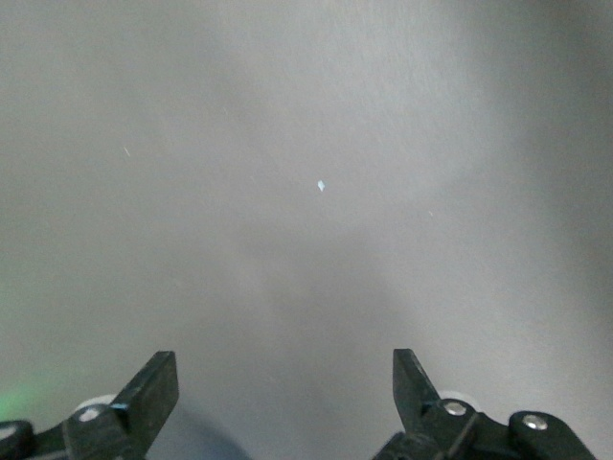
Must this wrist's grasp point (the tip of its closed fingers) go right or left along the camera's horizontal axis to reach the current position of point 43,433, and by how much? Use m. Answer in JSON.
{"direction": "left", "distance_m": 0.066}

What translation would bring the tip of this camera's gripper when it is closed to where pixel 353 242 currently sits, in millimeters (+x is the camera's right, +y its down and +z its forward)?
(56, -53, 220)

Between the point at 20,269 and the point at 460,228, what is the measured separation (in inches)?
20.35

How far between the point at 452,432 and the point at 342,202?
11.71 inches

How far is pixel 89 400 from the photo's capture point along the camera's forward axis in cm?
46.5

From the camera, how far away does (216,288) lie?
41.7 centimetres

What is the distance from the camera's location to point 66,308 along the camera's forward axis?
453 millimetres

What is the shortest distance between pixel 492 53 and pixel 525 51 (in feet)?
0.091

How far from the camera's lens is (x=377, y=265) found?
1.258 ft

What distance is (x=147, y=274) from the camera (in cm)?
42.8

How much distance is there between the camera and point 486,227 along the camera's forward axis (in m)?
0.360

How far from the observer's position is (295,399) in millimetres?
421

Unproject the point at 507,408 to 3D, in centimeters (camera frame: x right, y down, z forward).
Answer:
(20.6, 18.2, 38.4)

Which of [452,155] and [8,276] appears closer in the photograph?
[452,155]

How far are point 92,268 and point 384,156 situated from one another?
36.0 centimetres

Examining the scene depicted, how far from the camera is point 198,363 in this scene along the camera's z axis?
1.424ft

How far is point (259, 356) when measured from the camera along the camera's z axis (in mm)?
421

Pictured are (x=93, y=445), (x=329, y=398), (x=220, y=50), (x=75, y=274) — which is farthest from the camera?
(x=75, y=274)

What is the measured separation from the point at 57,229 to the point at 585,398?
0.604 m

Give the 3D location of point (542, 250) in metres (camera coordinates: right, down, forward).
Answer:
(0.224, 0.016, 0.354)

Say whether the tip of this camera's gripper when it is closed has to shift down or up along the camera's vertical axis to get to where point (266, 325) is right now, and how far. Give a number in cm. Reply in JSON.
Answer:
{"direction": "down", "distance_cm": 3.9}

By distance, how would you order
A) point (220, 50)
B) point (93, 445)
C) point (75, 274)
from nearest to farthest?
point (93, 445), point (220, 50), point (75, 274)

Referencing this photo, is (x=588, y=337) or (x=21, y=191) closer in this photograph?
(x=588, y=337)

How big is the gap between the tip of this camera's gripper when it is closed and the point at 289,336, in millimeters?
252

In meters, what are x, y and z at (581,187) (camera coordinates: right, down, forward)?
(0.253, -0.043, 0.341)

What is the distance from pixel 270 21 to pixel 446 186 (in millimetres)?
240

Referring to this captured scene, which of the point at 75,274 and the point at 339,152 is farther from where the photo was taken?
the point at 75,274
